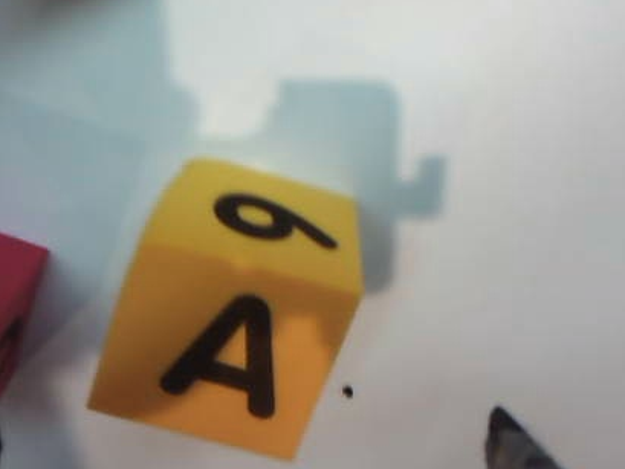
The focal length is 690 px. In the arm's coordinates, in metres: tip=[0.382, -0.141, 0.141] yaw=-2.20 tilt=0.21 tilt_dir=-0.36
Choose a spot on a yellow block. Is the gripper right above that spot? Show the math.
Yellow block: pixel (228, 313)
Where the gripper would land: (280, 243)
Offset right in the image ≈ -0.011 m
Offset up in the image ≈ -0.014 m
Image right, in the arm's axes = (cos(yaw), sin(yaw)) = (cos(-2.20), sin(-2.20)) = (-0.589, -0.808)
Image up, in the arm's axes = (-sin(yaw), cos(yaw)) = (0.808, -0.589)
Move = offset right * image right + offset up * image up = -0.011 * (-0.589, -0.808) + (-0.014) * (0.808, -0.589) = (-0.005, 0.017) m
New position = tip + move = (0.382, -0.141) + (-0.005, 0.017) = (0.377, -0.124) m
Distance to move = sqrt((-0.005)^2 + 0.017^2) = 0.018 m
Lined up (within 0.02 m)? 0.018 < 0.02, so yes
